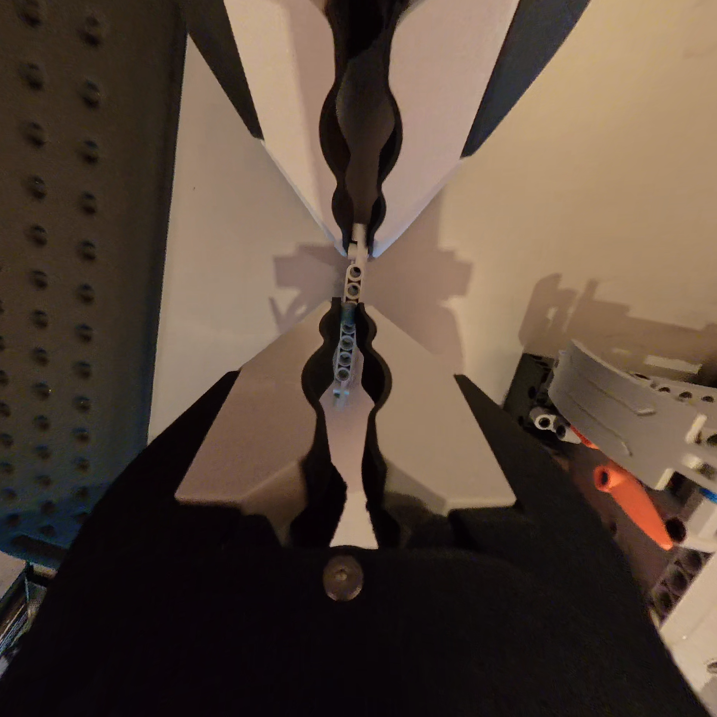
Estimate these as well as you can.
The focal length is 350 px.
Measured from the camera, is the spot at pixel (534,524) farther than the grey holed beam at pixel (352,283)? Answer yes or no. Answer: no
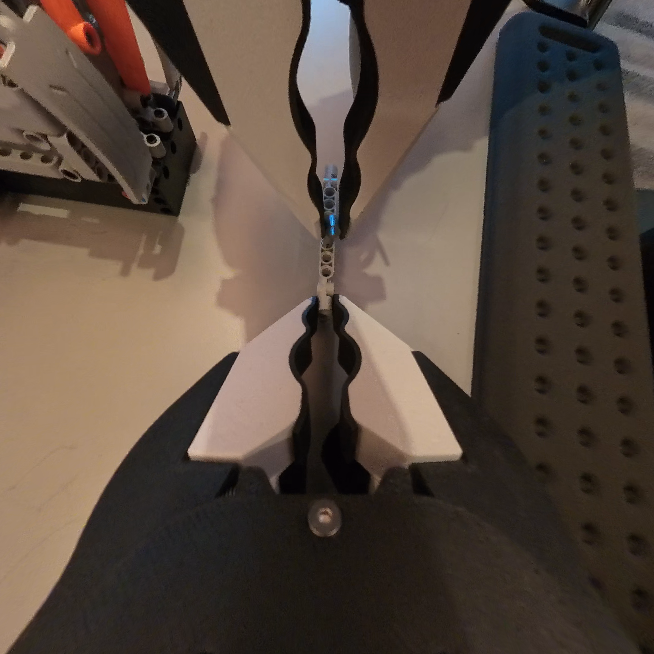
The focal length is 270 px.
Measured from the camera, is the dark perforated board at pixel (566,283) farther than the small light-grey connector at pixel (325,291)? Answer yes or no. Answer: yes
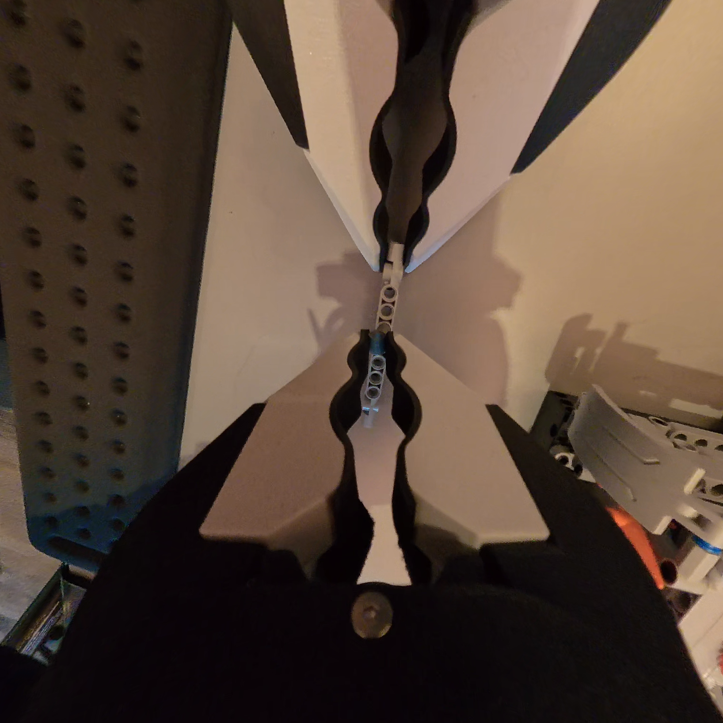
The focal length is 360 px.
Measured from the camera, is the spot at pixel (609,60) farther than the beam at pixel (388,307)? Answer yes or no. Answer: no
